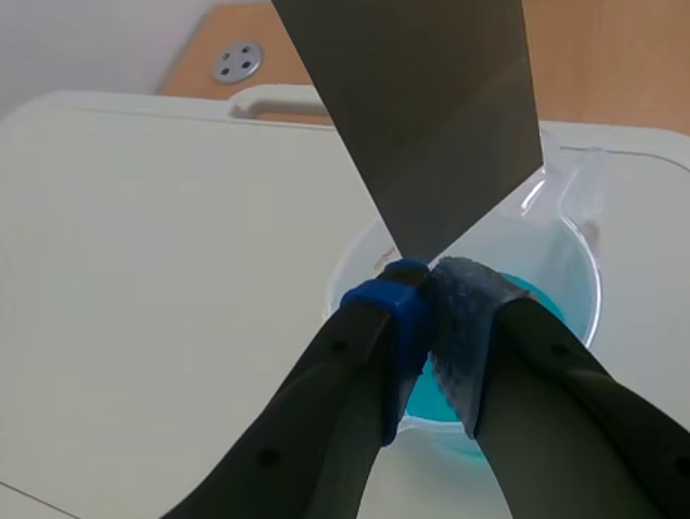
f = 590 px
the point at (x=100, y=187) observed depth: 16.4 inches
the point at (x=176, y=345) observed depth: 13.0 inches
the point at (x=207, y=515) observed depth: 2.4 inches
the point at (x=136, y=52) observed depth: 30.4 inches
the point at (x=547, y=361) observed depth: 3.3 inches
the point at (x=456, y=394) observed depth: 4.6 inches
